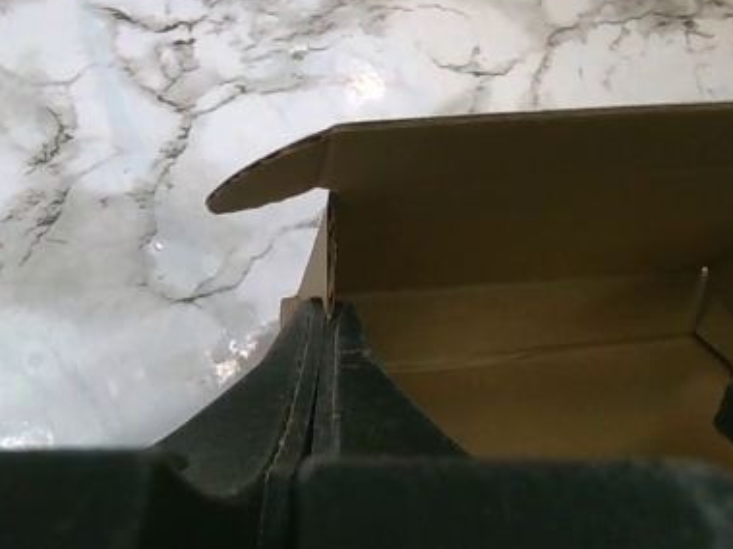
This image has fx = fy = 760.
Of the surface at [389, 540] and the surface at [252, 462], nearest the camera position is the surface at [389, 540].
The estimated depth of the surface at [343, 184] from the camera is 13 centimetres.
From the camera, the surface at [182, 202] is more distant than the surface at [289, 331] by 9 centimetres.
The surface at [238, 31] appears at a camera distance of 24 centimetres.
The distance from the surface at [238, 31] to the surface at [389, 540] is 23 centimetres.
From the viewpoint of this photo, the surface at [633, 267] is 21 centimetres away.
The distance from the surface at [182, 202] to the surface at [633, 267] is 13 centimetres.
